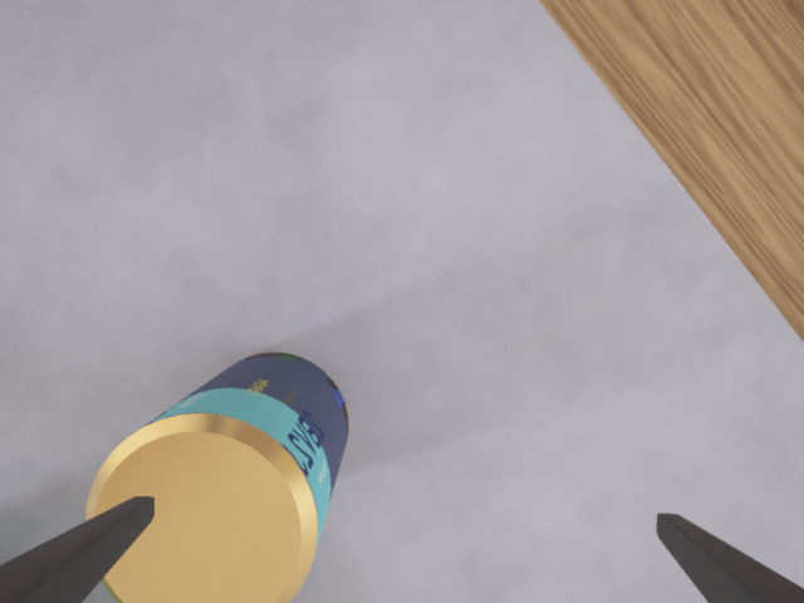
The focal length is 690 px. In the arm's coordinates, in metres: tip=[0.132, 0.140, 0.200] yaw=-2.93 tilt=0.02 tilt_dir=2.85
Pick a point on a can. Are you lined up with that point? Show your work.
Can: at (229, 486)
Going straight down, the gripper lands at: (403, 373)
Error right in the image ≈ -0.047 m
Error up in the image ≈ -0.010 m
Image right, in the arm's axes = (cos(yaw), sin(yaw)) = (cos(-2.93), sin(-2.93)) = (-0.978, -0.210)
Image up, in the arm's axes = (-sin(yaw), cos(yaw)) = (0.210, -0.978)
Move = error right × image right + error up × image up = -0.047 × (-0.978, -0.210) + (-0.010) × (0.210, -0.978) = (0.044, 0.020) m
Goal = tip + move = (0.132, 0.140) + (0.044, 0.020) = (0.176, 0.160) m
Distance to move = √(0.044² + 0.020²) = 0.048 m
Lined up (within 0.02 m)? 0.048 ≥ 0.02, so no
